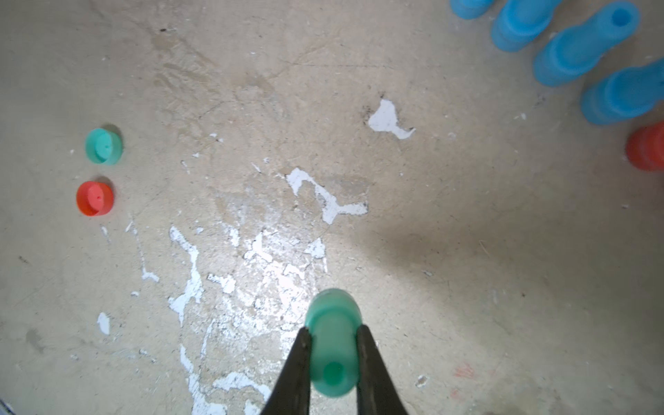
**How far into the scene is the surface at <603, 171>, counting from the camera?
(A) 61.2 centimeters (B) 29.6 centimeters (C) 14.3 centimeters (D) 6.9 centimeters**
C

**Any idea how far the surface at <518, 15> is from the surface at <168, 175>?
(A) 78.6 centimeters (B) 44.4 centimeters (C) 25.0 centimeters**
C

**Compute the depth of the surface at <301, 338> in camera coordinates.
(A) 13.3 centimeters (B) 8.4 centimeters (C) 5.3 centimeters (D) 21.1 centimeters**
B

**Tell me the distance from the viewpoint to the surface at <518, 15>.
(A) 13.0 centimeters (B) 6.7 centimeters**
A

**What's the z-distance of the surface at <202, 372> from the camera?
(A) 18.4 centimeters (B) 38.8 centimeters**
A

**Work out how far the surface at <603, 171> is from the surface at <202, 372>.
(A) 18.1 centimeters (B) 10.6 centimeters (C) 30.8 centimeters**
C

